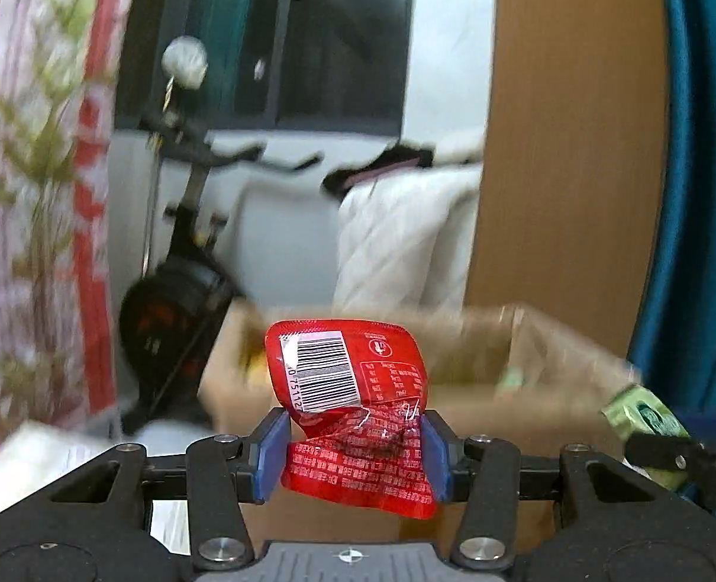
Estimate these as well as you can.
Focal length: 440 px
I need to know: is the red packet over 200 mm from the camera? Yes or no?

no

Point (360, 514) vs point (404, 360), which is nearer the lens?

Point (404, 360) is closest.

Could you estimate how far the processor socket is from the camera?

I can't see the processor socket here.

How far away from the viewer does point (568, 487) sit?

Looks like 77 mm.

